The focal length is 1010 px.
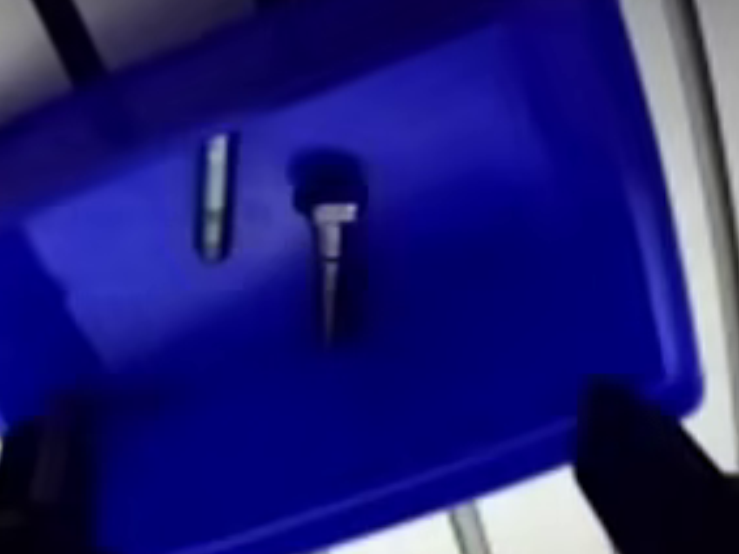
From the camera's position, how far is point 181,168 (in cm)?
24.9

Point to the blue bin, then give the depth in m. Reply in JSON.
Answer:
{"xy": [502, 312], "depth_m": 0.258}

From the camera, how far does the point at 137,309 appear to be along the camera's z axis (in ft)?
0.87

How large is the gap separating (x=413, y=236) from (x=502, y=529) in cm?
11.4

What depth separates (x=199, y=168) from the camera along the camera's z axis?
244 millimetres

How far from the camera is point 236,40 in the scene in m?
0.22

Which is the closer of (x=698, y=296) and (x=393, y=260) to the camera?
(x=393, y=260)

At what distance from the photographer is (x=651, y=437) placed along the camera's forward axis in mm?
153

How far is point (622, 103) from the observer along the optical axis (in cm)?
18.0

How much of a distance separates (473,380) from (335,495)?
45 mm

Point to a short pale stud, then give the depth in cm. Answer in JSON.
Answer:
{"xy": [212, 197], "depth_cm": 24.5}

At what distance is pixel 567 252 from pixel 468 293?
29 mm

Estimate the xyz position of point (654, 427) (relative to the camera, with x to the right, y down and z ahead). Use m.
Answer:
(0.046, 0.023, 0.155)

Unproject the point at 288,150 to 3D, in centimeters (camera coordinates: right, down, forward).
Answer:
(-2.0, -3.2, 25.0)

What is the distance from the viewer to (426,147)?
25.5 cm

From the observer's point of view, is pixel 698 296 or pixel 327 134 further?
pixel 698 296

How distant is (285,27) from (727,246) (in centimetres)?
15.7

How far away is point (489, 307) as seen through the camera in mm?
261
